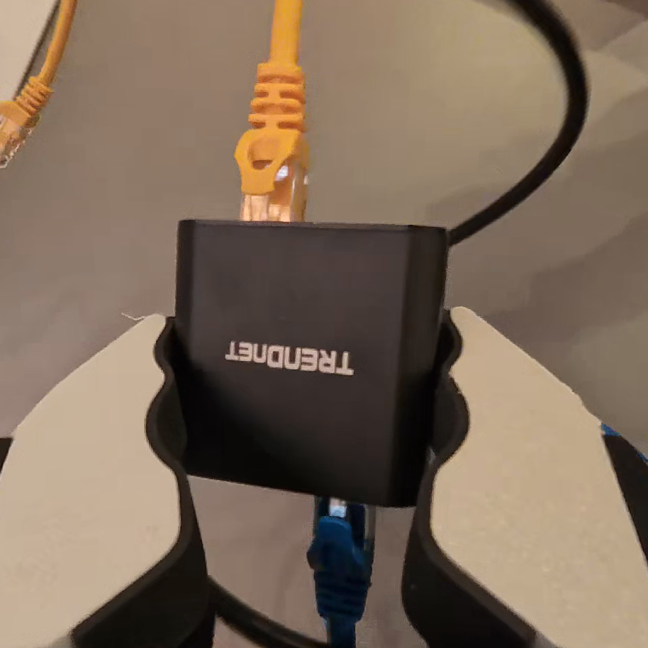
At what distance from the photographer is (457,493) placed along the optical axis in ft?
0.257

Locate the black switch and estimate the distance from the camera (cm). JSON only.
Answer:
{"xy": [308, 359], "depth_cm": 10.6}

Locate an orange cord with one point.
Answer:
[274, 123]

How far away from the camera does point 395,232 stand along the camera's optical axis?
104mm

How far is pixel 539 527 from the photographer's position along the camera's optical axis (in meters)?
0.073

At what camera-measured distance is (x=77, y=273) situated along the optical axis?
0.333m

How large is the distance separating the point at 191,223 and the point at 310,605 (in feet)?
0.861

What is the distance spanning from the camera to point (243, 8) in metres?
0.368

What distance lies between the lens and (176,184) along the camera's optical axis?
1.135 feet

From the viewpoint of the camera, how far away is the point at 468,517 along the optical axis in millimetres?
75

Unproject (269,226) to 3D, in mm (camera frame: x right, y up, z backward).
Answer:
(-11, 18, -109)

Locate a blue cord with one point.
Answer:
(339, 565)

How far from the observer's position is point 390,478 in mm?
102

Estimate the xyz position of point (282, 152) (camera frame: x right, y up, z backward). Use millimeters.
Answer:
(-9, 33, -115)
